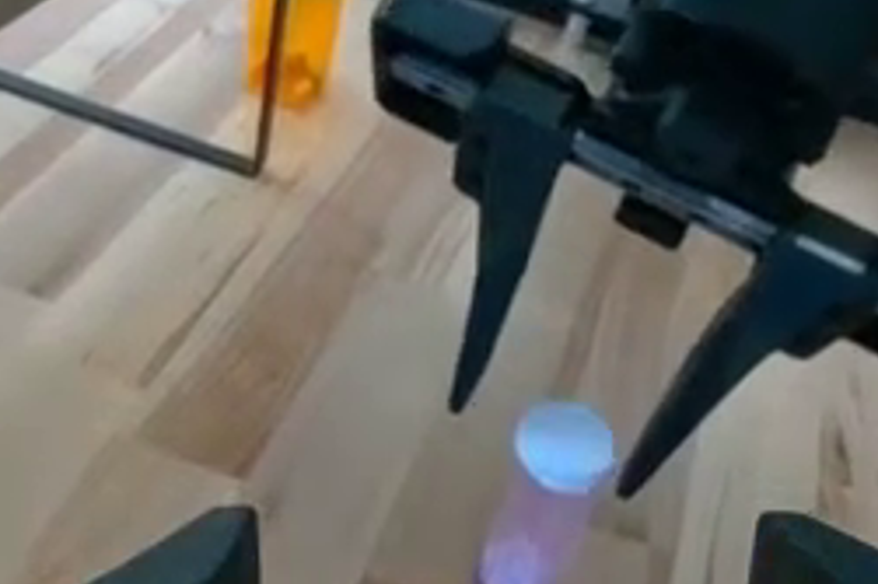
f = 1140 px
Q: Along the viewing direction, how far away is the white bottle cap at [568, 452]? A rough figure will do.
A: Roughly 11 inches
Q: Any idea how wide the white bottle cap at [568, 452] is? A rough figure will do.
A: Roughly 1 inch
